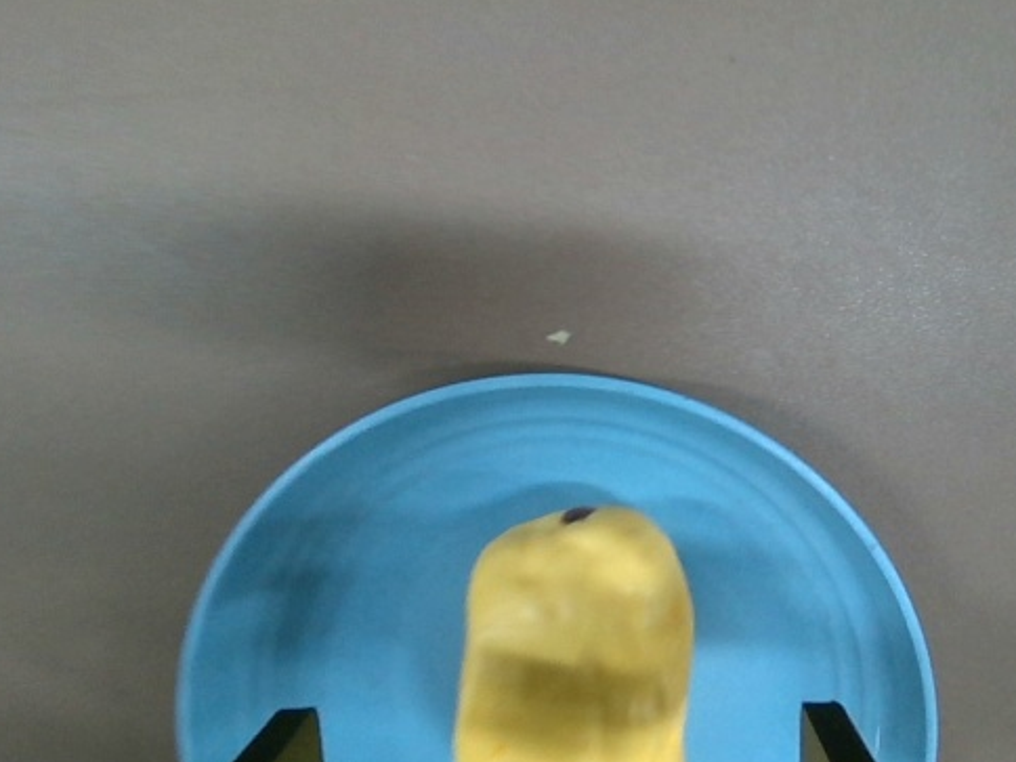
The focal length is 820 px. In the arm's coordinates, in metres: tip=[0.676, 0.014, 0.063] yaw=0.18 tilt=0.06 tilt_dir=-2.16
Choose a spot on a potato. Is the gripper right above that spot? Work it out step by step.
Potato: at (576, 687)
Spot straight below the gripper: (573, 664)
Offset right in the picture ≈ 0.001 m
Offset up in the picture ≈ -0.005 m
Picture right, in the arm's axes = (cos(yaw), sin(yaw)) = (cos(0.18), sin(0.18)) = (0.984, 0.179)
Picture up, in the arm's axes = (-sin(yaw), cos(yaw)) = (-0.179, 0.984)
Move = offset right × picture right + offset up × picture up = 0.001 × (0.984, 0.179) + (-0.005) × (-0.179, 0.984) = (0.002, -0.005) m
Goal = tip + move = (0.676, 0.014) + (0.002, -0.005) = (0.678, 0.009) m
Length of the move = √(0.002² + (-0.005)²) = 0.005 m
Lined up (within 0.02 m)? 0.005 < 0.02, so yes
